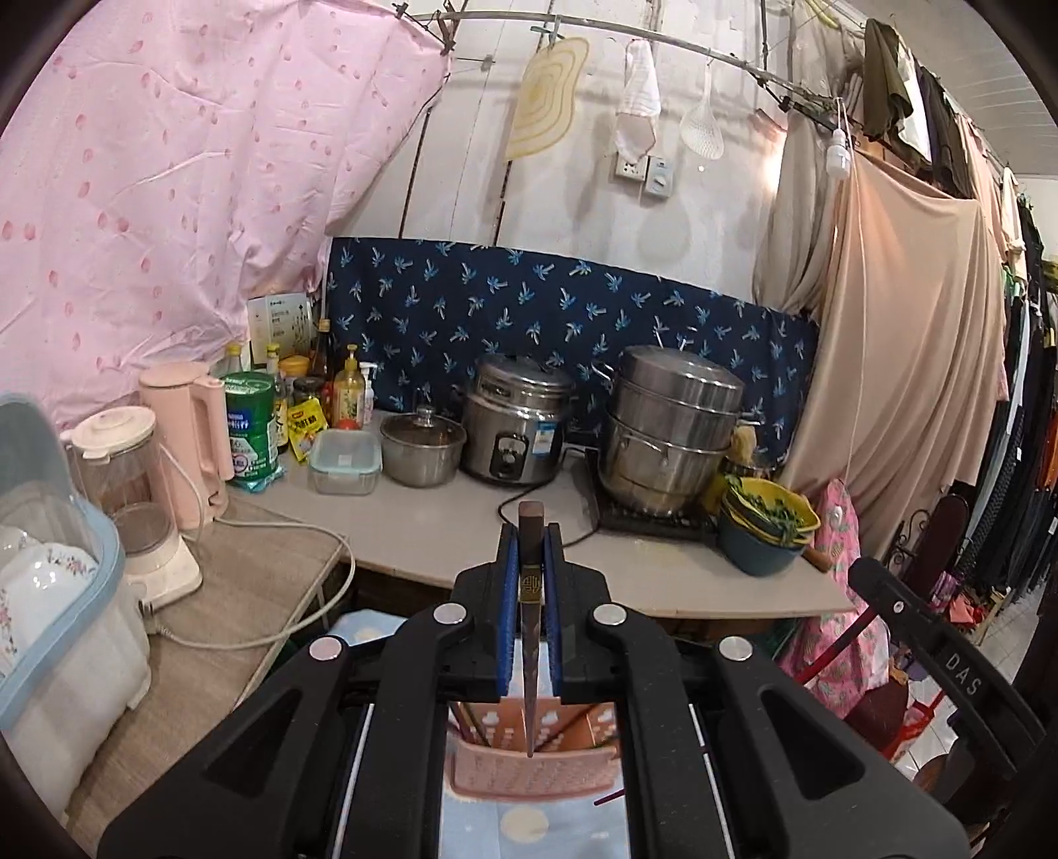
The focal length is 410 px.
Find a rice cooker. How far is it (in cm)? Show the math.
Location: (516, 423)
Edges: (463, 411), (564, 432)
Size in the image = √((564 − 463)² + (432 − 411)²) = 103 px
Real size ≈ 22.6 cm
Depth = focal length × real size ÷ size in the image = 410 × 22.6 ÷ 103 = 90.0 cm
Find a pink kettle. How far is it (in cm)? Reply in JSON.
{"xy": [192, 429], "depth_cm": 44.3}
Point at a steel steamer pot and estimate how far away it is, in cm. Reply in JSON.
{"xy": [674, 429], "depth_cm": 73.6}
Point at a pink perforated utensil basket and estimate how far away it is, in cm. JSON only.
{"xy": [529, 773], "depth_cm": 27.4}
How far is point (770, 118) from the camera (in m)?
0.873
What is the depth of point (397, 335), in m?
1.091
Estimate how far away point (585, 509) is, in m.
0.890
